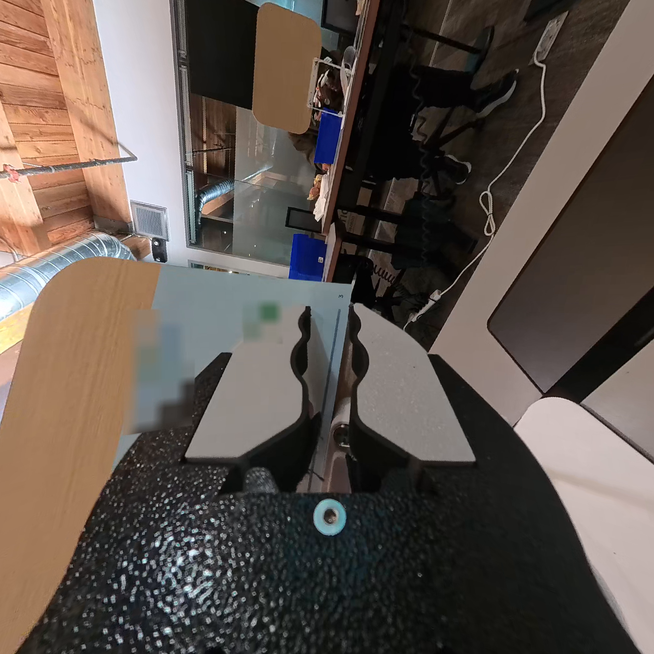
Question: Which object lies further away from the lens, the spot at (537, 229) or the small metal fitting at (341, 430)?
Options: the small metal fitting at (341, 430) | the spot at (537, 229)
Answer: the spot at (537, 229)

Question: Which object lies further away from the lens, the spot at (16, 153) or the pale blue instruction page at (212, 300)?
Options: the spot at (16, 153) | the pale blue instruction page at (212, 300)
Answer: the spot at (16, 153)

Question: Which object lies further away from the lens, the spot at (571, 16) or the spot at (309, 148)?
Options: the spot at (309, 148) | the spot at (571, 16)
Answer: the spot at (309, 148)

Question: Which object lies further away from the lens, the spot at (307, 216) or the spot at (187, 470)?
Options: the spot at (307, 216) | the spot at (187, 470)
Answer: the spot at (307, 216)

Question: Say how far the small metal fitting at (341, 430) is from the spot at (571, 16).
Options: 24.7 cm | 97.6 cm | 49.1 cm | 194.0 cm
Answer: 194.0 cm

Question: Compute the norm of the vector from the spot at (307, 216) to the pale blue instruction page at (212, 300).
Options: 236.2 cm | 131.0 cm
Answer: 236.2 cm

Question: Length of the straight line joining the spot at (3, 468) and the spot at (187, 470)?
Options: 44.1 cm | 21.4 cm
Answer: 21.4 cm

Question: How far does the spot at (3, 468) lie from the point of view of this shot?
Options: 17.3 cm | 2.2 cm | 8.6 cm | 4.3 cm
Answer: 17.3 cm

